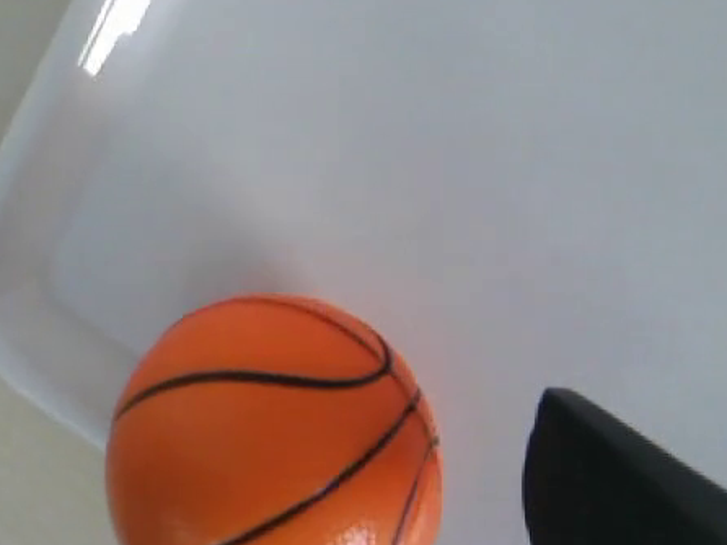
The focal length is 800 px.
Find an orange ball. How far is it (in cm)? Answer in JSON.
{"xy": [273, 460], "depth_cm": 11.5}
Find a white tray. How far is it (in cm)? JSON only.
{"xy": [468, 110], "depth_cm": 15.9}
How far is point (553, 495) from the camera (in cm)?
9.9
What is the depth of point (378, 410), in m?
0.122
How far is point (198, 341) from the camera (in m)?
0.130
